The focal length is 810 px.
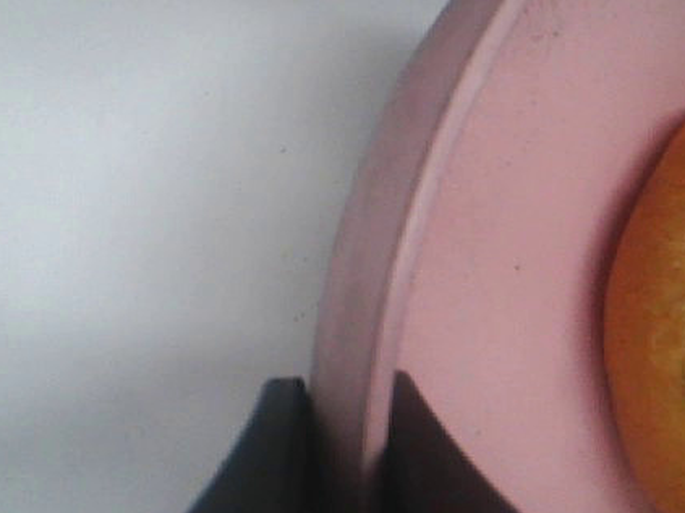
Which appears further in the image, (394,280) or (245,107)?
(245,107)

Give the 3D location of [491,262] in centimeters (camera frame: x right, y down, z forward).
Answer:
(2.7, 0.1, 14.6)

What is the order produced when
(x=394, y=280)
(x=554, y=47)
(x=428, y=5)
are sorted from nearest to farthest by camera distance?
(x=394, y=280), (x=554, y=47), (x=428, y=5)

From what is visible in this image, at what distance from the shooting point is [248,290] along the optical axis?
0.748ft

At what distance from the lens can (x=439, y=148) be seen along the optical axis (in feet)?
0.321

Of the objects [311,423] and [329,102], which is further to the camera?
[329,102]

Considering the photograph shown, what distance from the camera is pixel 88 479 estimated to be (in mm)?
207

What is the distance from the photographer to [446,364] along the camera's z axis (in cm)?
14.1

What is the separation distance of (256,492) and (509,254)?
0.258 feet

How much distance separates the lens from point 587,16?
145 mm

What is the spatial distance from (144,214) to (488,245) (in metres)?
0.098

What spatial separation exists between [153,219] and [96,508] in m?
0.076

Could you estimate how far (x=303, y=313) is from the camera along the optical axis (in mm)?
242

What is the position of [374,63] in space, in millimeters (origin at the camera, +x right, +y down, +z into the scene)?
(10, -58, 243)

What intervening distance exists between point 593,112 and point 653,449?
6.5 cm

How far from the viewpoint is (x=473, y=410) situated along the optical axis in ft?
0.477

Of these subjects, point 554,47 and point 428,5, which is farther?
point 428,5

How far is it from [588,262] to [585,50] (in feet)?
0.138

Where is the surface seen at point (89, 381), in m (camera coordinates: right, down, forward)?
(-0.063, 0.031, 0.203)

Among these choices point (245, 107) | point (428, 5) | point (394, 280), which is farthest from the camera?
point (428, 5)

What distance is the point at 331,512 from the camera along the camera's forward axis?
0.097 metres

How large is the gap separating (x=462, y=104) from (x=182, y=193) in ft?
0.411

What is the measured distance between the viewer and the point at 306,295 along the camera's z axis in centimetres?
24.2
